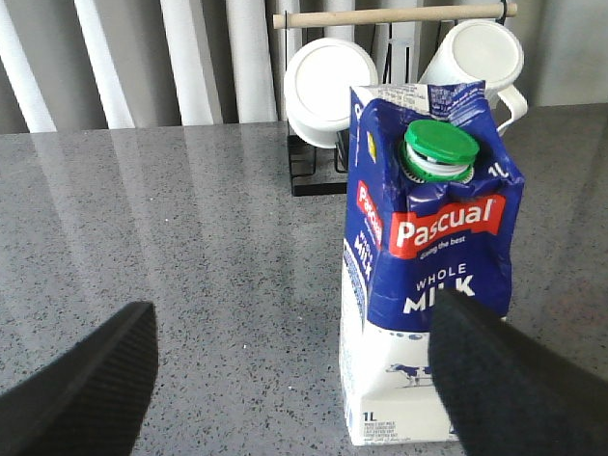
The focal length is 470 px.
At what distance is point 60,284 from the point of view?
1.369 feet

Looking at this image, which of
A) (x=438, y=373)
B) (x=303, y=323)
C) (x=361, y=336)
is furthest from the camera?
(x=303, y=323)

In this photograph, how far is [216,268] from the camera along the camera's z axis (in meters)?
0.43

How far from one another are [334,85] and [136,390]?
368 mm

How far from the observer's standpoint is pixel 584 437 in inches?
2.45

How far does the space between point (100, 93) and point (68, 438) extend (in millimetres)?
674

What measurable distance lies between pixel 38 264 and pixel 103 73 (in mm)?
309

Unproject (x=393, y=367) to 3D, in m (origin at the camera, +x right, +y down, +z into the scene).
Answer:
(0.044, 0.069, 0.240)

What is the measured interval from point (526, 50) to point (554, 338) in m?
0.49

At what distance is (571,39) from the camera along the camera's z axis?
64.4cm

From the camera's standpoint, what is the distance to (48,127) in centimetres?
67.6

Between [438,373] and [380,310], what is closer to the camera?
[438,373]

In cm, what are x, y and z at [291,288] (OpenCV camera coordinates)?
(-1.0, 5.1, 40.3)

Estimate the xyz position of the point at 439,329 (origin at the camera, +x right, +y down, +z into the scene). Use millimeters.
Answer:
(29, 22, 104)

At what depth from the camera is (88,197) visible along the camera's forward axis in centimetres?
53.4

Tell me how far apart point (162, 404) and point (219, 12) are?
0.50 meters

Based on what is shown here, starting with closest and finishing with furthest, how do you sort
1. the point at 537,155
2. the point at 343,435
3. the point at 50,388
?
1. the point at 50,388
2. the point at 343,435
3. the point at 537,155

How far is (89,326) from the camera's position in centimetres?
37.8

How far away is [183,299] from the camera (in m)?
0.40

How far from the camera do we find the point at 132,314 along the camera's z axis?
0.10m

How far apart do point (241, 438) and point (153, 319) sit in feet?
0.74

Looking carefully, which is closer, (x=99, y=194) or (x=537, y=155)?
(x=99, y=194)

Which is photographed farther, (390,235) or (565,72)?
(565,72)
